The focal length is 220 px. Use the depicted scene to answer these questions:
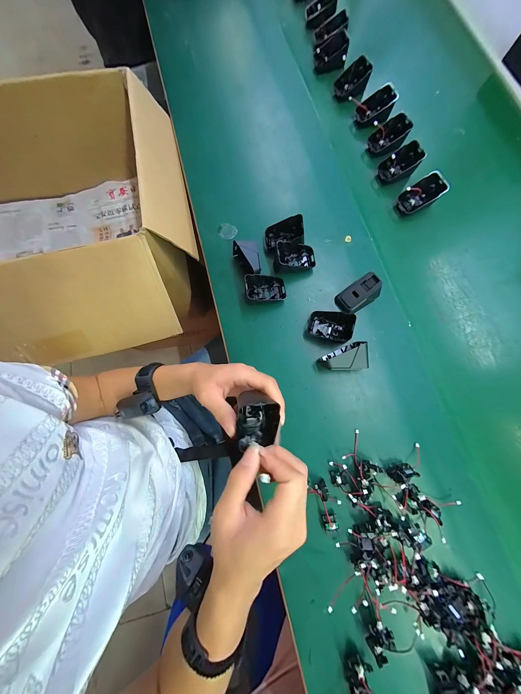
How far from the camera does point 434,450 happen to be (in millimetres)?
323

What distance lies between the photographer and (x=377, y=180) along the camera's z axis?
43.7 centimetres

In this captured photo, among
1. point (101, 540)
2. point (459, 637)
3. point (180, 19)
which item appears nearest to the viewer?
point (101, 540)

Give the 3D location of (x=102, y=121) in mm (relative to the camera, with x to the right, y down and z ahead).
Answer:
(-354, -508, 499)

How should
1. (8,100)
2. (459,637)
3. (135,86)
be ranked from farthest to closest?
(8,100)
(135,86)
(459,637)

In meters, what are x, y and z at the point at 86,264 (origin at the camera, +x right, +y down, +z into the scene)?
(-0.277, -0.131, 0.354)

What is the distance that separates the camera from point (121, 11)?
696mm

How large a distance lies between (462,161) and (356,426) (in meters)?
0.877

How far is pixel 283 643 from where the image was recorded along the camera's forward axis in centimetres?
55.9

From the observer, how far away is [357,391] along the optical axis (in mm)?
349

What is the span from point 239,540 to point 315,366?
24.3 cm

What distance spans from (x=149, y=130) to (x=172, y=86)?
0.274 meters

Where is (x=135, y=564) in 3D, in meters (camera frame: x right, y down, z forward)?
(-0.149, 0.260, 0.266)

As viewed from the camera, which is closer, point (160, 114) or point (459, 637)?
point (459, 637)

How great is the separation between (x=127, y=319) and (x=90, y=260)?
4.19 inches

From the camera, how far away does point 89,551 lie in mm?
220

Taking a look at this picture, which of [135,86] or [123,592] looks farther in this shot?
[135,86]

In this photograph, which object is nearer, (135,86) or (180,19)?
(135,86)

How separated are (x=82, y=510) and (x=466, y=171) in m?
1.181

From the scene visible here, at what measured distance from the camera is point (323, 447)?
332 millimetres

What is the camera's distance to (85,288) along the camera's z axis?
0.373m

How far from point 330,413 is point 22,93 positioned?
32.98 inches

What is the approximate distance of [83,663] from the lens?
0.186 meters
